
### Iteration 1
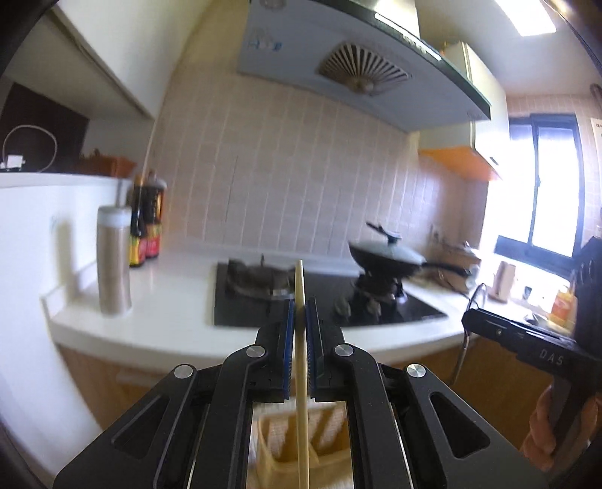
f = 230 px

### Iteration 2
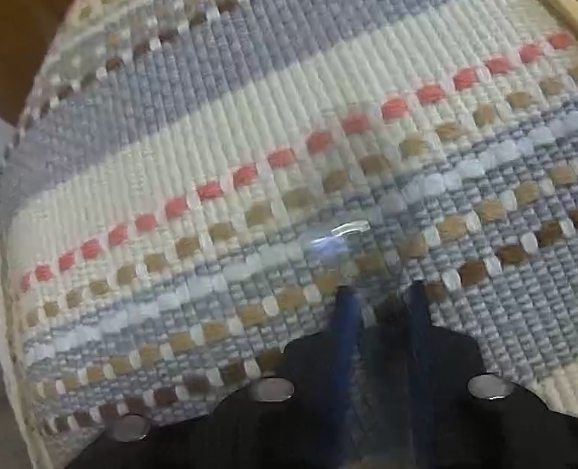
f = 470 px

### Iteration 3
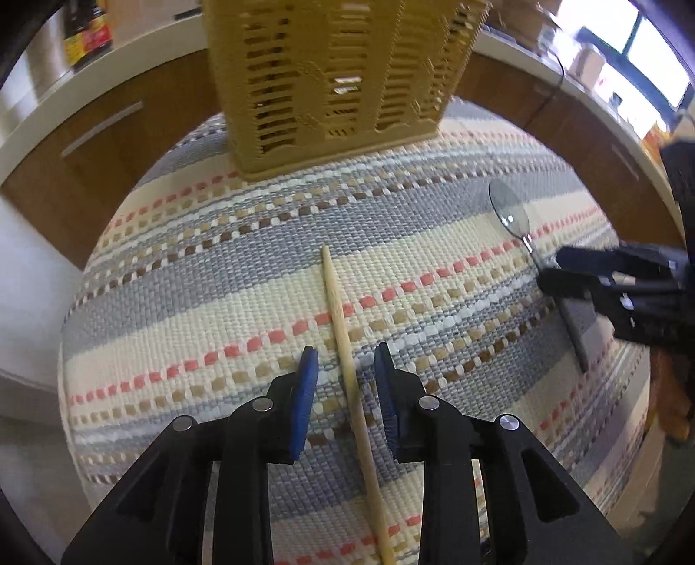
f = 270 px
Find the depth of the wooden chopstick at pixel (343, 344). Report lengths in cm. Maybe 13.4 centimetres.
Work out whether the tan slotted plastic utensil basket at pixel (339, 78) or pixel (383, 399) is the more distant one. Probably the tan slotted plastic utensil basket at pixel (339, 78).
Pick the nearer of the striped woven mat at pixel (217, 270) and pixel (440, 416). I'd say pixel (440, 416).
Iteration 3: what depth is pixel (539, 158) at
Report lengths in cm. Somewhere near 23.6 centimetres.
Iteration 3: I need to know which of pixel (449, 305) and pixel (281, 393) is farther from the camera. Pixel (449, 305) is the farther one.
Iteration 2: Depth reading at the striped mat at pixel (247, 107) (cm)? It's about 15.4 centimetres away.
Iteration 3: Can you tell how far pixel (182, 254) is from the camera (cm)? It's roughly 14.4 centimetres from the lens.
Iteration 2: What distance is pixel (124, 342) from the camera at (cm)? 15.1 centimetres from the camera.
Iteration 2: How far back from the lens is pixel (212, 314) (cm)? Its depth is about 14.5 centimetres.
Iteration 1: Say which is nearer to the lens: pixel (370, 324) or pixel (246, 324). Pixel (246, 324).
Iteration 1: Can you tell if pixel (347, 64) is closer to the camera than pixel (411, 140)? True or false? true
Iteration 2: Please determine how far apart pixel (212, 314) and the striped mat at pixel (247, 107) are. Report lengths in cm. ~6.9 centimetres
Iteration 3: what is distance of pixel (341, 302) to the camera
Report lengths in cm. Roughly 14.3 centimetres from the viewpoint.
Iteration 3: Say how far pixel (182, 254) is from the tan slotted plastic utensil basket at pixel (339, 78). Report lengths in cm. They're about 14.6 centimetres apart.
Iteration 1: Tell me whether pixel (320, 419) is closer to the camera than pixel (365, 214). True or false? true
